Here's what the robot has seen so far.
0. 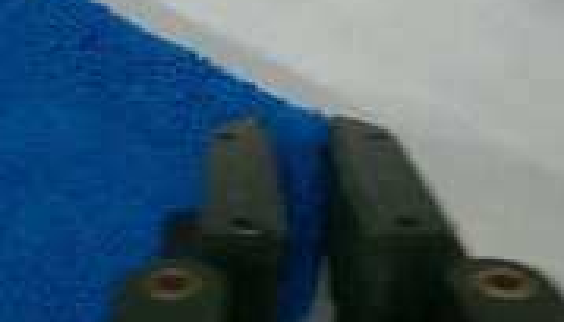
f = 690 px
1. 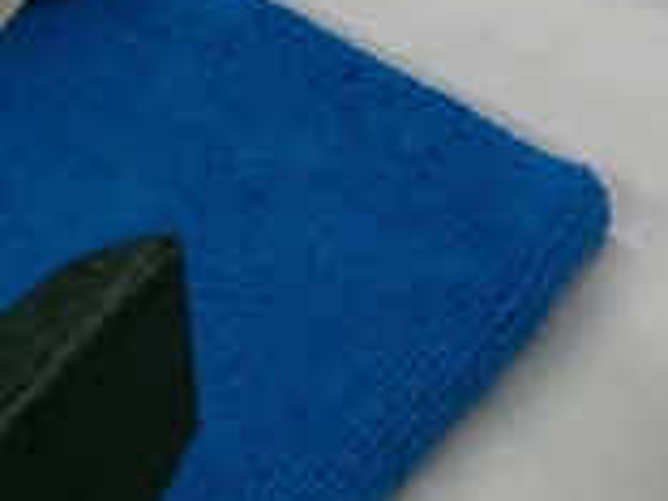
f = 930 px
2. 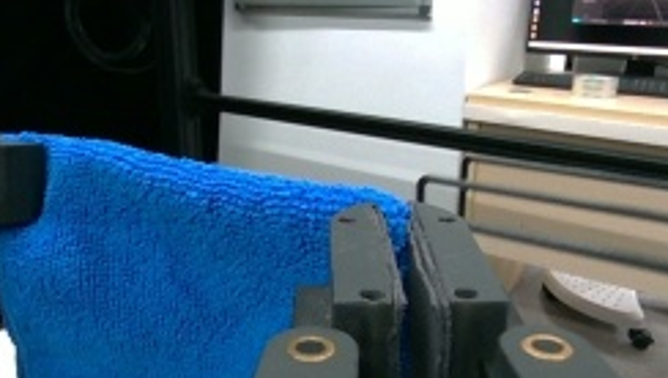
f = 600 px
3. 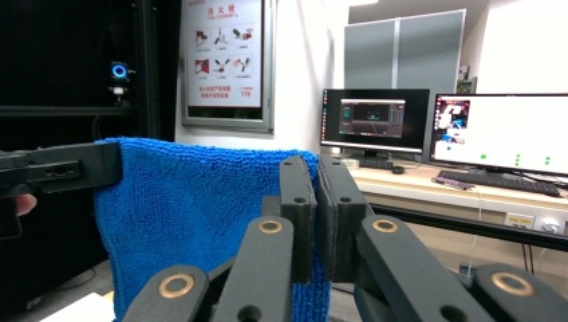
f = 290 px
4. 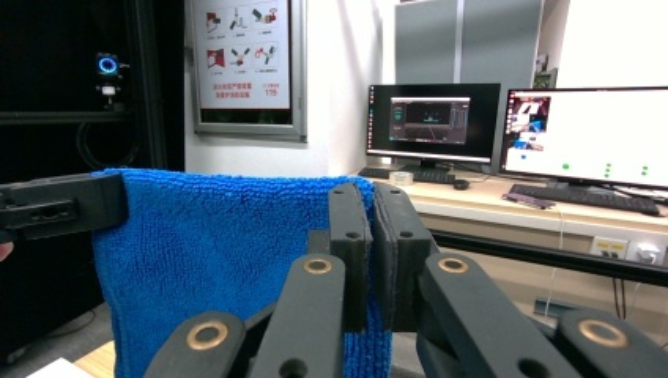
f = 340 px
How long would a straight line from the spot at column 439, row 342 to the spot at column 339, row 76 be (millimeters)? ~1472 millimeters
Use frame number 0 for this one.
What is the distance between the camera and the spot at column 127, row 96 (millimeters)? I'd say 109 millimeters.
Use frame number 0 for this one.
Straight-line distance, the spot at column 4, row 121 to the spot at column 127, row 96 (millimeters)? roughly 21 millimeters
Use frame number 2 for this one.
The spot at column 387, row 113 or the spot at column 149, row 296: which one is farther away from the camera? The spot at column 387, row 113 sits farther back.
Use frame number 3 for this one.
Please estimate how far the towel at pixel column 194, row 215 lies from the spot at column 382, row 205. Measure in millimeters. Best guess: 1001 millimeters.
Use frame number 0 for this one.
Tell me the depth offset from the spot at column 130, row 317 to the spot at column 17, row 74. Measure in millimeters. The gap is 53 millimeters.
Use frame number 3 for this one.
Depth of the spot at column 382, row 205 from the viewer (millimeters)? About 1057 millimeters.
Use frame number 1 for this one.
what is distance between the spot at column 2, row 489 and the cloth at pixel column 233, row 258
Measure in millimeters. That's roughly 118 millimeters.
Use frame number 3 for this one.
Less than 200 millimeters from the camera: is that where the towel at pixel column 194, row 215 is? yes
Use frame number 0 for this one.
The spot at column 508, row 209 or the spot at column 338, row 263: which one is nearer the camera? The closer one is the spot at column 338, row 263.
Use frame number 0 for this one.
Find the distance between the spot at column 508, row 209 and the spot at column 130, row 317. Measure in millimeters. I get 85 millimeters.
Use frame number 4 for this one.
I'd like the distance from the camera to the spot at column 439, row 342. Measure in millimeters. The depth is 68 millimeters.
